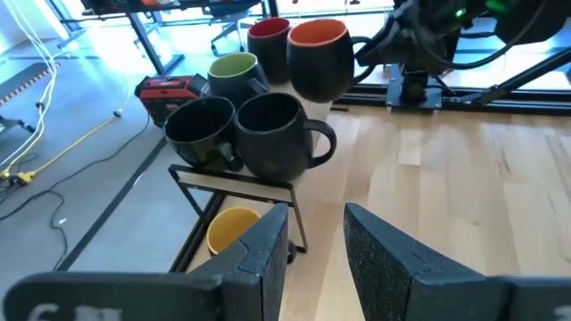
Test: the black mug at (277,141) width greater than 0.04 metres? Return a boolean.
True
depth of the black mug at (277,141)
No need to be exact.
0.35 metres.
